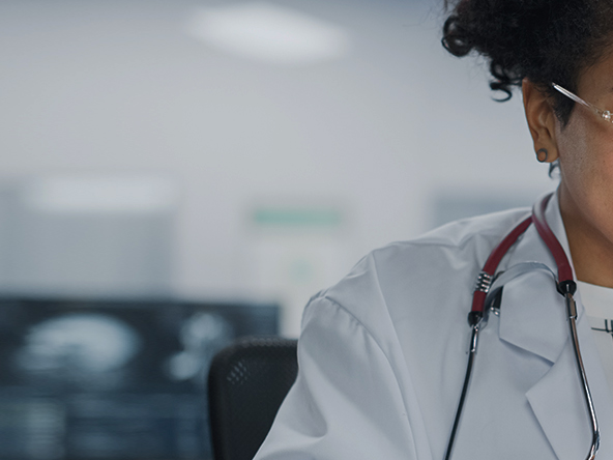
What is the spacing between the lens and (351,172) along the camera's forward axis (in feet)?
9.40

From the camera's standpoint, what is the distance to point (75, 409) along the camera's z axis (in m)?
2.64

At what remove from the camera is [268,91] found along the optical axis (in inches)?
111

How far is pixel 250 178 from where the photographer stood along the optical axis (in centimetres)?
282

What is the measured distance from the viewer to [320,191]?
285 centimetres

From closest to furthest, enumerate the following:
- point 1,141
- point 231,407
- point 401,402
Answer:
point 401,402, point 231,407, point 1,141

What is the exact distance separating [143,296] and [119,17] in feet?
2.67

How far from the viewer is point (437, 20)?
108cm

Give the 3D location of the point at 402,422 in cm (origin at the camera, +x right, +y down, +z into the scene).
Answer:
(8, 16, 82)

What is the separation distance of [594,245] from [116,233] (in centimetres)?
200

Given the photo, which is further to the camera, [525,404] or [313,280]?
[313,280]

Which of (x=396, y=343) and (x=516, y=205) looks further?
(x=516, y=205)

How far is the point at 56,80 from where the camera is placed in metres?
2.74

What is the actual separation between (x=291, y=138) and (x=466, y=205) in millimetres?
569

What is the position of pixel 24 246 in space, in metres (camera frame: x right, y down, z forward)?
(-0.81, 0.05, 2.73)

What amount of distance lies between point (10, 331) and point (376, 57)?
4.32ft

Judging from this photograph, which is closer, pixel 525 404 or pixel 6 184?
pixel 525 404

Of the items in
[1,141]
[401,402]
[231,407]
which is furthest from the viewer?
[1,141]

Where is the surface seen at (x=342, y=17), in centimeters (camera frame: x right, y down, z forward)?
(10, -63, 289)

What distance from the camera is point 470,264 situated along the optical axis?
955mm

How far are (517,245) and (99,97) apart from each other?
199 centimetres

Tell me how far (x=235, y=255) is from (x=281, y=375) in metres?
1.81

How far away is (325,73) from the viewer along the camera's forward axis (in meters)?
2.86
